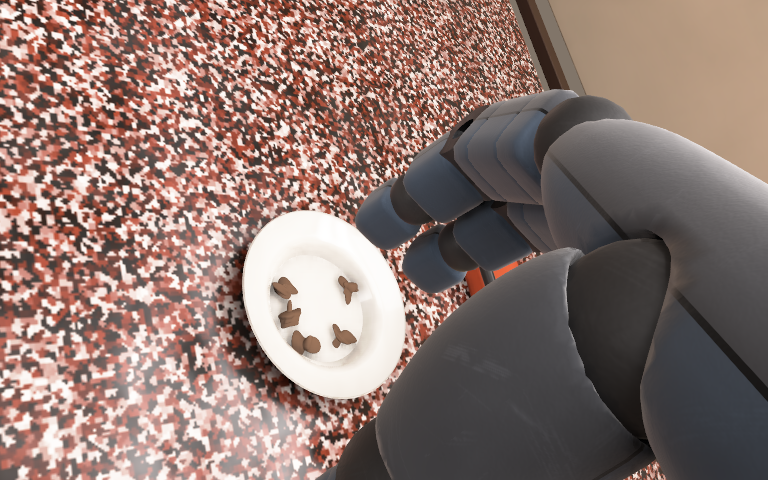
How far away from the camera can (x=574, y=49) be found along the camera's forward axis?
1.120 meters

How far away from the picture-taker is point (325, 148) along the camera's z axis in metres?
0.590

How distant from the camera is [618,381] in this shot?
0.068m

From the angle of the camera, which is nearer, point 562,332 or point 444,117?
point 562,332

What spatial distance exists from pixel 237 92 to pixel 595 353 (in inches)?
20.39

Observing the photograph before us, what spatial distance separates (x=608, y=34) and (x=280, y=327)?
2.784 feet

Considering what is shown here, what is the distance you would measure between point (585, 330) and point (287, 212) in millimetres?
472

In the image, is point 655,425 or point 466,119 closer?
point 655,425

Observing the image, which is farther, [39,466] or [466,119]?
[39,466]

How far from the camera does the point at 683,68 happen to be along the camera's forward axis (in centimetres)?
98.4

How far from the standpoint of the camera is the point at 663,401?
6.0 cm

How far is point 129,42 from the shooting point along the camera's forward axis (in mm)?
495

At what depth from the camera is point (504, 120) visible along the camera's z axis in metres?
0.132

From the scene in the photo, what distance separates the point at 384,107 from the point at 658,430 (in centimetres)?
63.1

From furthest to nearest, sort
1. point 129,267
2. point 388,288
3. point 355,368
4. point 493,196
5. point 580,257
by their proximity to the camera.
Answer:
point 388,288, point 355,368, point 129,267, point 493,196, point 580,257

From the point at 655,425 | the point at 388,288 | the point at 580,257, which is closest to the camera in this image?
the point at 655,425

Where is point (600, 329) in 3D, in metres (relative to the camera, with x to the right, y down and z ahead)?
(0.023, 0.009, 0.069)

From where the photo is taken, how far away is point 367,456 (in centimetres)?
8.9

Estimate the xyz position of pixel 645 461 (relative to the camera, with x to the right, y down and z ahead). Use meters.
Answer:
(0.029, 0.025, 0.073)

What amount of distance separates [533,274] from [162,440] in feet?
1.218

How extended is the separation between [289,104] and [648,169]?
525 millimetres

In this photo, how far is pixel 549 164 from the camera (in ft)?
0.337

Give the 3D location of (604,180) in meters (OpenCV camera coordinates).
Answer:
(0.029, -0.008, 0.087)
